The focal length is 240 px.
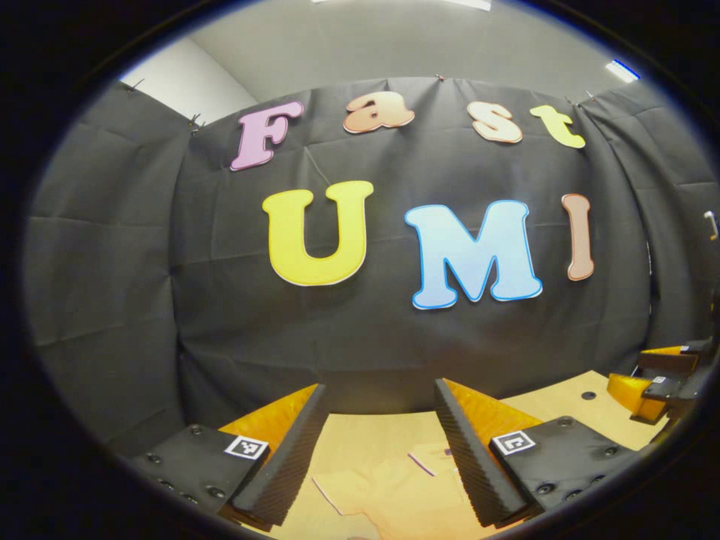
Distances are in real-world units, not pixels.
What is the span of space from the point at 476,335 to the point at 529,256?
322 millimetres

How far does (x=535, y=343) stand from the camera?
0.572m

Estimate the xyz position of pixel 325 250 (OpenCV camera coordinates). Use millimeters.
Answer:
(-105, -65, 709)

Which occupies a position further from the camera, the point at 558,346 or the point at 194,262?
the point at 194,262

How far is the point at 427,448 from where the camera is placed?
42.2cm

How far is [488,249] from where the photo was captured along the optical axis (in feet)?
2.064

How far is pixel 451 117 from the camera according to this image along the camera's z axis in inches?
27.42

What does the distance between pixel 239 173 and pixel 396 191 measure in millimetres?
608

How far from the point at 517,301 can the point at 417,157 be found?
611mm

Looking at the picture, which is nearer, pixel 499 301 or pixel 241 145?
pixel 499 301

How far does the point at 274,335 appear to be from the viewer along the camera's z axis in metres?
0.690

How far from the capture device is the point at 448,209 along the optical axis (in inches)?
25.97

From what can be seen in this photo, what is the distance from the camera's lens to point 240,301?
2.347 ft

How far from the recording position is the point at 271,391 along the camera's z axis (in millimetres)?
675

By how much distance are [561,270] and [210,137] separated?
5.323ft

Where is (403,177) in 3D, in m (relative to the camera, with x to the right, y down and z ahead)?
(0.131, -0.333, 0.697)

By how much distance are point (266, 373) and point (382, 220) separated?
0.666 m

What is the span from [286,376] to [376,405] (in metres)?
0.305

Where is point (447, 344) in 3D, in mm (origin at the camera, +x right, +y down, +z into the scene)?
(249, 245, 627)

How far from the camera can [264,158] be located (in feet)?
2.602
